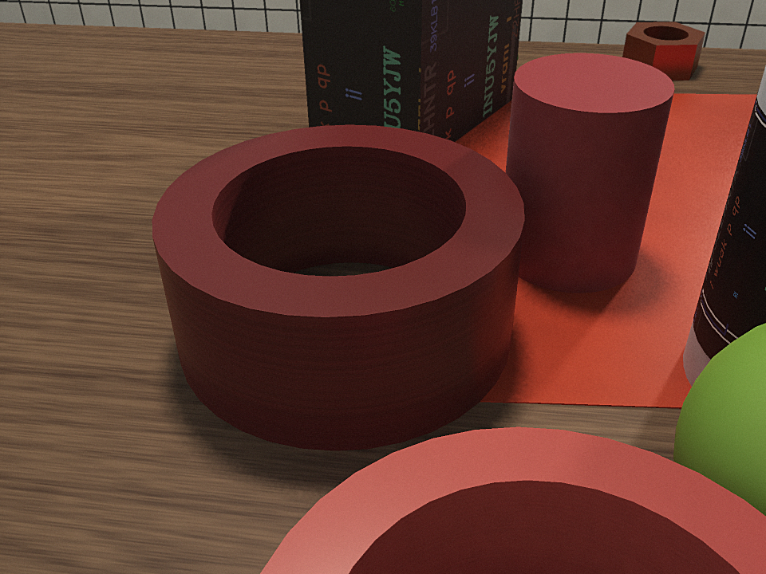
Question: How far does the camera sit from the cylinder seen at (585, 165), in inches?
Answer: About 9.8 inches.

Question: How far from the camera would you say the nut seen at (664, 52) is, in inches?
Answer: About 16.7 inches.

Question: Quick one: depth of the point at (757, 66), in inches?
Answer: About 17.8 inches.

